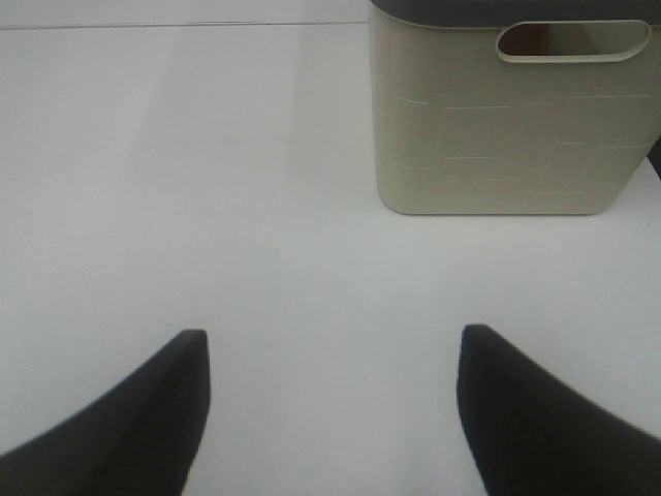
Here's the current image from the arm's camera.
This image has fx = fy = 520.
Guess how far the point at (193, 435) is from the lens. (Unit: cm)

approx. 10.7 centimetres

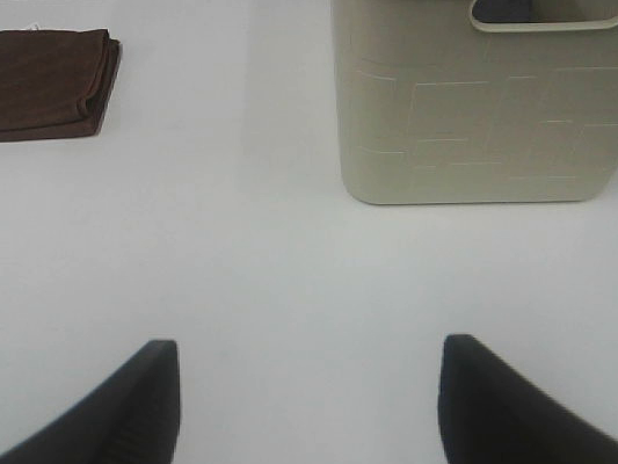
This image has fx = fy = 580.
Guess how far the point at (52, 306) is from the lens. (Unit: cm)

approx. 41.9 centimetres

